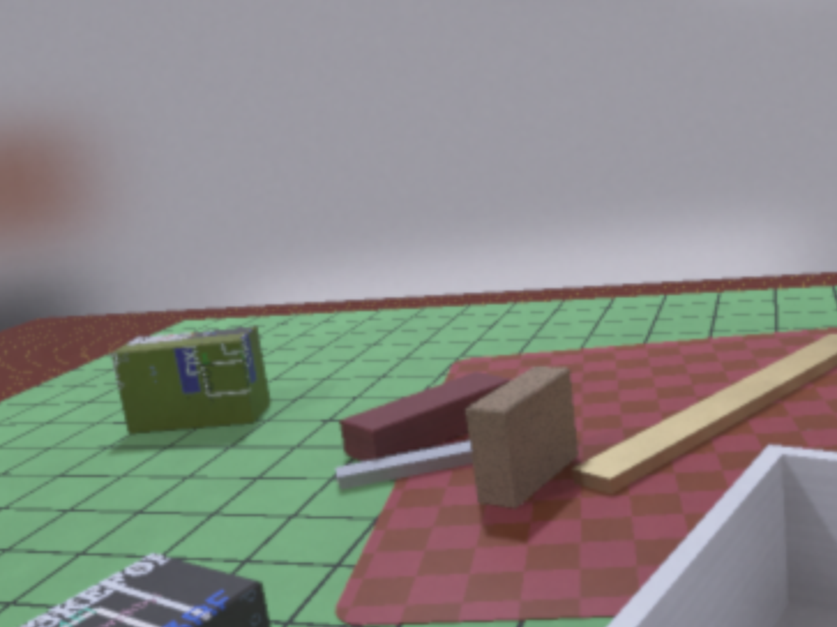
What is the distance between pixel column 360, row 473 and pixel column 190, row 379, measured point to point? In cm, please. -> 13.6
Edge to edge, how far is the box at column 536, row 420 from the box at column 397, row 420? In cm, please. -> 4.4
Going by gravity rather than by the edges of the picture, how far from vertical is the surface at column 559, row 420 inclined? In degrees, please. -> 0
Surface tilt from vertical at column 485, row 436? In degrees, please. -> 0
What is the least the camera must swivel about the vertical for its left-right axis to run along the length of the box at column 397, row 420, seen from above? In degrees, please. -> 37
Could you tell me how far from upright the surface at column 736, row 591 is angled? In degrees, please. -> 0
